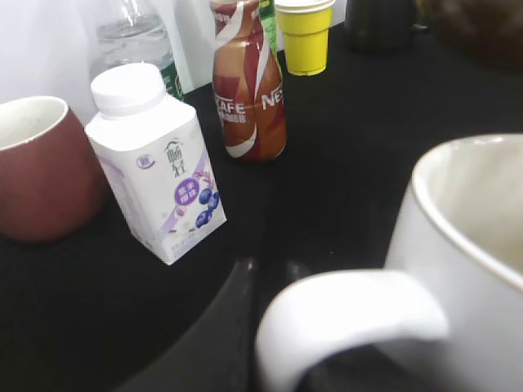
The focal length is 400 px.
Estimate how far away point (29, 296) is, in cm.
26.2
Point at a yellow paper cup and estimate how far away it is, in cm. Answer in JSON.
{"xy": [303, 32], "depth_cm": 46.2}
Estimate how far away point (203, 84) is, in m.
0.492
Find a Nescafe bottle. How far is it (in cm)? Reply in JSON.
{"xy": [247, 82], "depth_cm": 30.7}
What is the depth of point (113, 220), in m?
0.310
